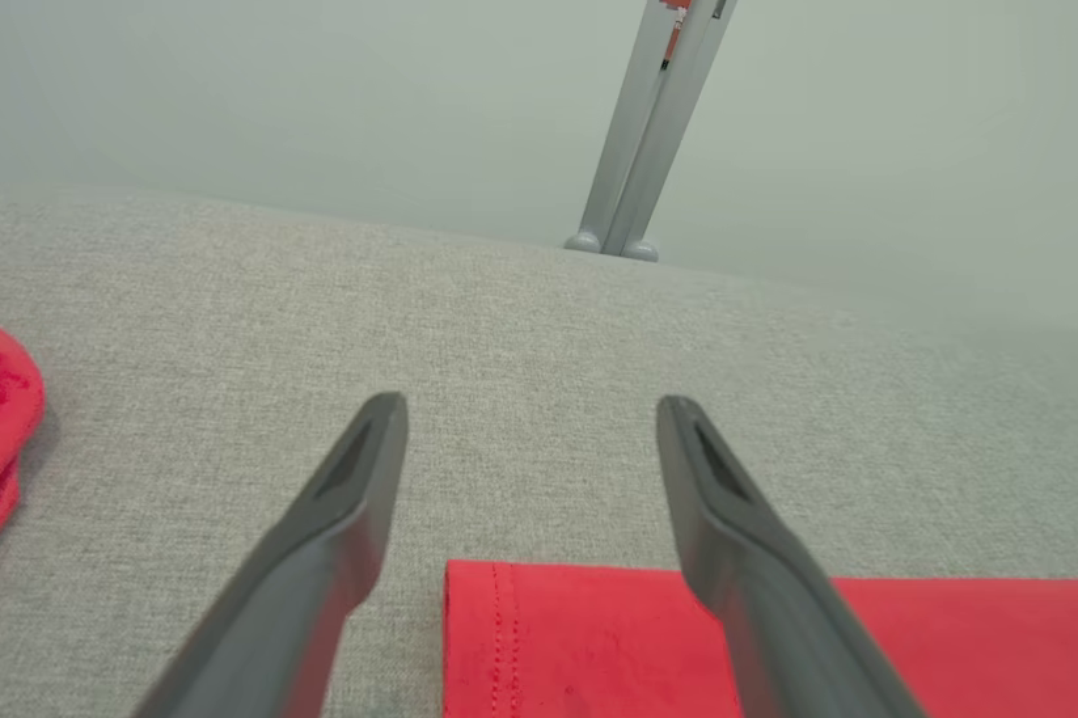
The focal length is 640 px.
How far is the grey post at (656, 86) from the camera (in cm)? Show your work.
Actual size: about 7.4 cm
Endpoints: (623, 76), (697, 100)
Size in pixels = sqrt((697 - 623)^2 + (100 - 76)^2) = 78 px
Depth = focal length * actual size / size in pixels = 640 * 7.4 / 78 = 60.7 cm
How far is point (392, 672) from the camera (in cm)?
16.3
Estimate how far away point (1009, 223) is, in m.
0.713
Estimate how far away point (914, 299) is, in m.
0.773
